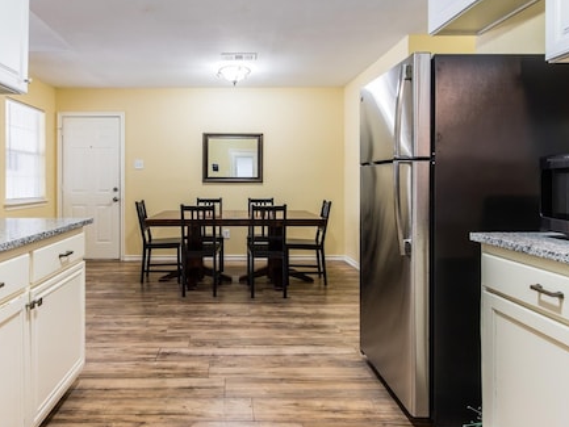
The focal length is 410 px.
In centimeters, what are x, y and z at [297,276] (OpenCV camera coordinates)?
(12, 68, 458)

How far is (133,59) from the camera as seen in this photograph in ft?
13.2

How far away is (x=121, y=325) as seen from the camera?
301 centimetres

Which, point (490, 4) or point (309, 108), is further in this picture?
point (309, 108)

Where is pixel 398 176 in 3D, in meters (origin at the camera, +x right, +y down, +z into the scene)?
(0.51, -0.17, 1.96)

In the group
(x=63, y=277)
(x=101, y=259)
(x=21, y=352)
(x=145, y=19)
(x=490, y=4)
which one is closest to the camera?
(x=21, y=352)

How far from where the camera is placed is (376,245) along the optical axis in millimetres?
2305

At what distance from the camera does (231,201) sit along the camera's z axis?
553cm

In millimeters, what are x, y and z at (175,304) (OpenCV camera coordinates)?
(-975, 801, 3603)

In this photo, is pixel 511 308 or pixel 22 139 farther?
pixel 22 139

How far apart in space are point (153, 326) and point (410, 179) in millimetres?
2142

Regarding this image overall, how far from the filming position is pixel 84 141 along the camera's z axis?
5216 mm

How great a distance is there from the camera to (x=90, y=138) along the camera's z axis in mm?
5224

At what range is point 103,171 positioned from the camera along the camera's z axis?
528 centimetres

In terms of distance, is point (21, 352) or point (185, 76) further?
point (185, 76)

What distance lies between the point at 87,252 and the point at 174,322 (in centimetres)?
281

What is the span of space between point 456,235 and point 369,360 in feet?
3.17

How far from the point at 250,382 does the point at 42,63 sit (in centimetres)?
388

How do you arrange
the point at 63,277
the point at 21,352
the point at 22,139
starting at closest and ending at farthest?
the point at 21,352, the point at 63,277, the point at 22,139

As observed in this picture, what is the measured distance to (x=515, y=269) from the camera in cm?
150

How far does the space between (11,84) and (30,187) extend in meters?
3.39

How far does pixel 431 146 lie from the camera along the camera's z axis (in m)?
1.88

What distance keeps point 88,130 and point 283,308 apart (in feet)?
11.8
